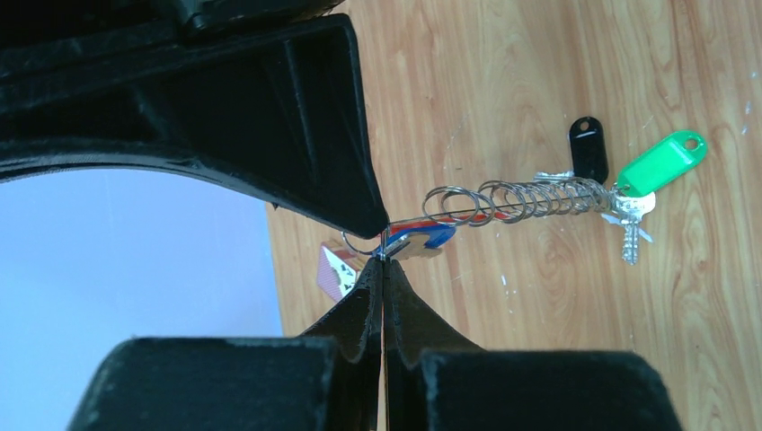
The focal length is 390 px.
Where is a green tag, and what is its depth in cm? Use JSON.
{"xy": [676, 154], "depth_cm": 21.9}
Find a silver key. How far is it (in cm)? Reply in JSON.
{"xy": [631, 206], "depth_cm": 24.3}
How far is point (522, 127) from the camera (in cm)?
30.1
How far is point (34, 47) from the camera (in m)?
0.07
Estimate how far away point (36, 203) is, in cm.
52.3
